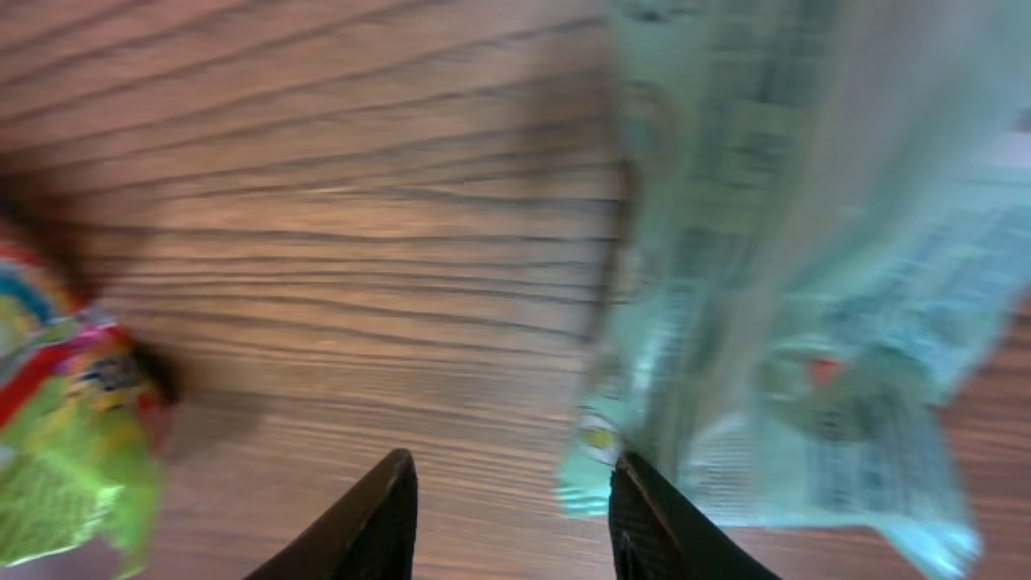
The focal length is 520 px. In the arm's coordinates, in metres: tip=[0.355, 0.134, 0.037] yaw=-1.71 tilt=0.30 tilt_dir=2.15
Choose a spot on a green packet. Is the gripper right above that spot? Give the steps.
Green packet: at (807, 313)
Going straight down, the gripper lands at: (552, 324)
Offset right in the picture ~ 0.053 m
Offset up in the picture ~ 0.019 m
Picture right, in the arm's axes = (cos(yaw), sin(yaw)) = (cos(-1.71), sin(-1.71)) = (-0.139, -0.990)
Picture up, in the arm's axes = (-sin(yaw), cos(yaw)) = (0.990, -0.139)
Move = offset right * picture right + offset up * picture up = 0.053 * (-0.139, -0.990) + 0.019 * (0.990, -0.139) = (0.011, -0.055) m
Target = tip + move = (0.355, 0.134) + (0.011, -0.055) = (0.366, 0.079) m
Distance to move = sqrt(0.011**2 + (-0.055)**2) = 0.056 m
Lined up (within 0.02 m)? 0.056 >= 0.02, so no
